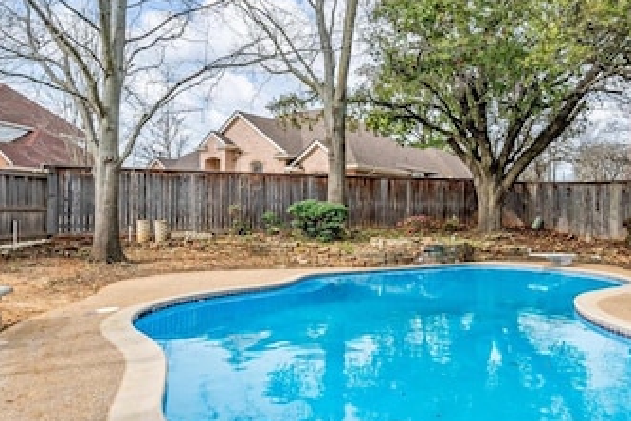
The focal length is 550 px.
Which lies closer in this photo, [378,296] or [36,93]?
[378,296]

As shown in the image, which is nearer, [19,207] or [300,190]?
[19,207]

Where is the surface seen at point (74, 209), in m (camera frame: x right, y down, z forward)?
(-5.65, -0.01, 13.90)

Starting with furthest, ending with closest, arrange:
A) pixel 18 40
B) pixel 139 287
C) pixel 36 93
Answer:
pixel 36 93, pixel 18 40, pixel 139 287

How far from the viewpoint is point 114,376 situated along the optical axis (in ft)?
14.0

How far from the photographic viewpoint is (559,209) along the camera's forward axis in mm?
15345

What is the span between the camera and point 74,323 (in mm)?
5956

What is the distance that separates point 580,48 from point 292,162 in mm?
16807

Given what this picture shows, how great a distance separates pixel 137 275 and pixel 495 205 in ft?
31.0

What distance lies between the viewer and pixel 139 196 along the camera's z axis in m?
14.4

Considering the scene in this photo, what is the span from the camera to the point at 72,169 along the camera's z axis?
13.7 meters

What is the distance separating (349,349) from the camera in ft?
20.1

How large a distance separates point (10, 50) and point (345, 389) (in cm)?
808

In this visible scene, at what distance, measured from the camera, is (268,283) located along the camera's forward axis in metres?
8.62

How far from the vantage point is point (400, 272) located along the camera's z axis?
33.1 ft

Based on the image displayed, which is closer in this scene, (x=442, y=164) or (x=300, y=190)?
(x=300, y=190)

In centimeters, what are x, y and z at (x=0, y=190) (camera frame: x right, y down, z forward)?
(-636, -40, 1211)

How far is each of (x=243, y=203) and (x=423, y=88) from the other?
5735 millimetres

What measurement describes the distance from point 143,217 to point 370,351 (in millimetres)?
9839

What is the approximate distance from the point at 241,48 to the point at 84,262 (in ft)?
15.9

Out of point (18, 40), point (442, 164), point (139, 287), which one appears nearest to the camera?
point (139, 287)

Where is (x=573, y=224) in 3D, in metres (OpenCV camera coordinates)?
(7.50, 0.42, 15.03)

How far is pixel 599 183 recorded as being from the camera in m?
14.4
